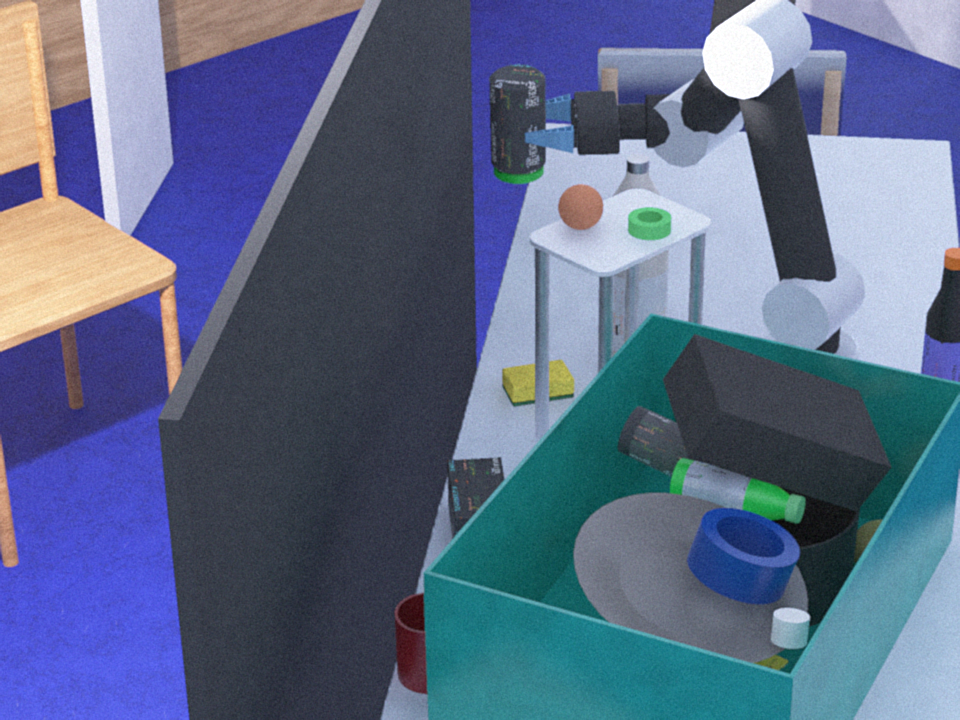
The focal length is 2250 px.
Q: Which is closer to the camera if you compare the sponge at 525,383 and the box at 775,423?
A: box
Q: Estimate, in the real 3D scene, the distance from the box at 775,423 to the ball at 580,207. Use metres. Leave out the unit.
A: 0.44
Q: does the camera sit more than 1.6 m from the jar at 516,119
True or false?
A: True.
